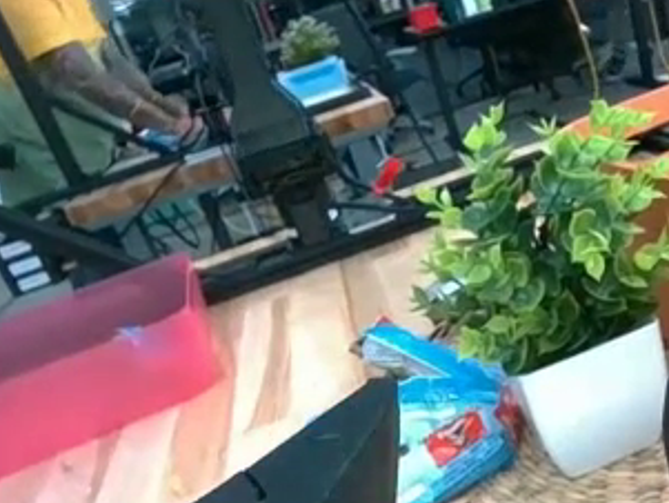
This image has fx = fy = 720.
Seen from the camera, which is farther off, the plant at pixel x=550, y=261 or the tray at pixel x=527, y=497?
The tray.
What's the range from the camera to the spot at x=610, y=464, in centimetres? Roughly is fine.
32 centimetres.
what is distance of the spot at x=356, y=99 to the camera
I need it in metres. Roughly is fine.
1.83 metres.
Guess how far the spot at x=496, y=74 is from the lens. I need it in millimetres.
4575 millimetres.
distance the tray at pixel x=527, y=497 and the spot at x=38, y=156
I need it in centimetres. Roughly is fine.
191 centimetres.
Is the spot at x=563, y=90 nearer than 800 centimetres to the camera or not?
Yes.
